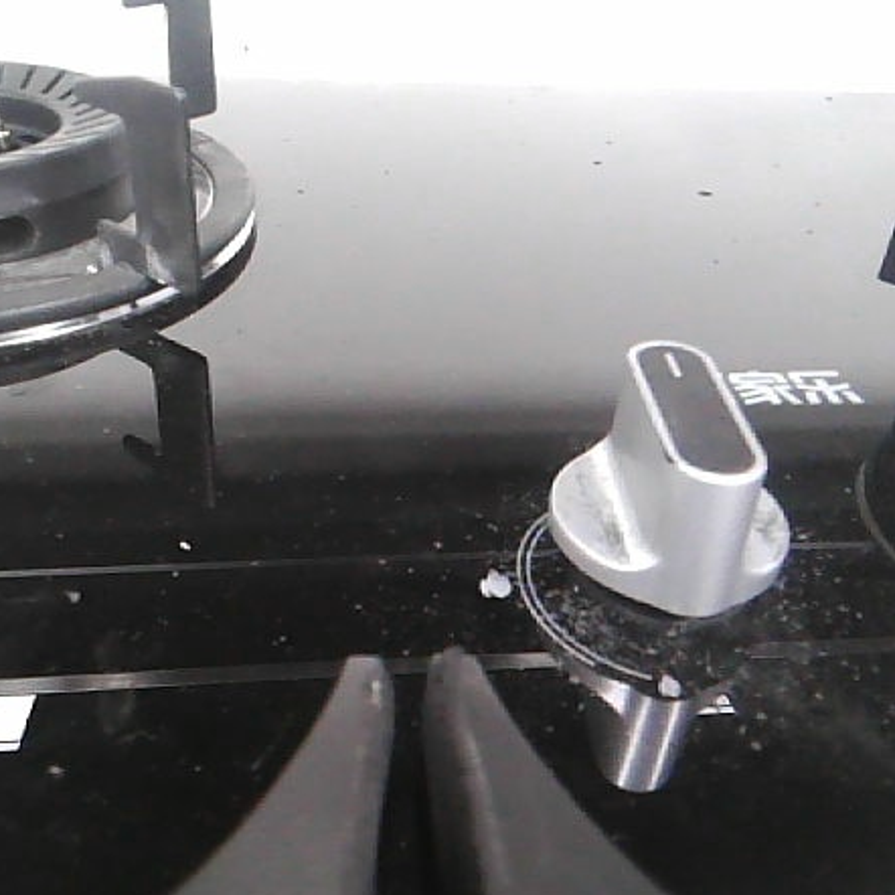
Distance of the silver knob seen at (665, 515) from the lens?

6.5 in.

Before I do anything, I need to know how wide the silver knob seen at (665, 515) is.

1.5 in.

